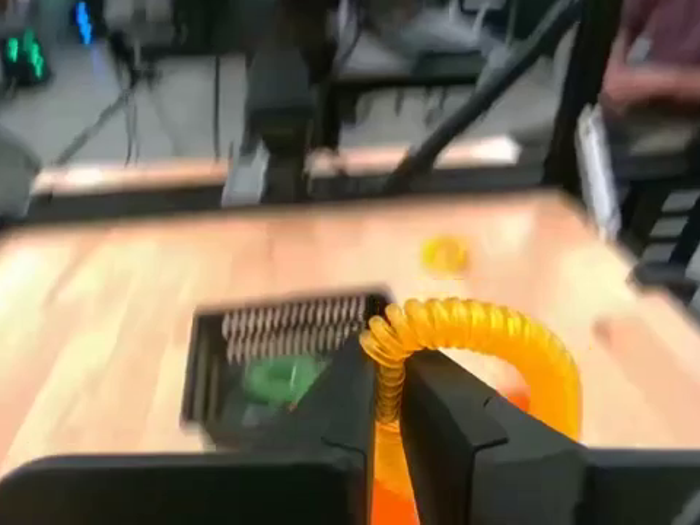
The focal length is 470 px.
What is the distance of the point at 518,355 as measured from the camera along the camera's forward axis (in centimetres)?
9.6

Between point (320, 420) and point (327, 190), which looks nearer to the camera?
point (320, 420)

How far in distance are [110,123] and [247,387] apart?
11.604 feet

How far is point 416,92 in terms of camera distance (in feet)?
3.13

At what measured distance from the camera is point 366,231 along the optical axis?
56.4 centimetres

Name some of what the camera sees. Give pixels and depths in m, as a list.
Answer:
- orange keychain (479, 343): 0.094 m

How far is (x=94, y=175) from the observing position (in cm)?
67.8

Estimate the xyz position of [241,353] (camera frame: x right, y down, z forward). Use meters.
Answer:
(-0.091, 0.076, 0.390)

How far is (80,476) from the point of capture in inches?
1.36

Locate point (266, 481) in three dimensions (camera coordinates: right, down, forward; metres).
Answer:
(-0.006, 0.016, 0.035)

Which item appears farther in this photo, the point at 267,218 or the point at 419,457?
the point at 267,218

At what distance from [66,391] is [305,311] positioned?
0.666 ft

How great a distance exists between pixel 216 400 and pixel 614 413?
0.972ft

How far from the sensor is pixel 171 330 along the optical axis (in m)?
0.43

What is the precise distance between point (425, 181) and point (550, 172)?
16.5 centimetres

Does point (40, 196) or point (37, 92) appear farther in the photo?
point (37, 92)

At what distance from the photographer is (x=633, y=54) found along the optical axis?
132.5 cm

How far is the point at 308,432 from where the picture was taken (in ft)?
0.20
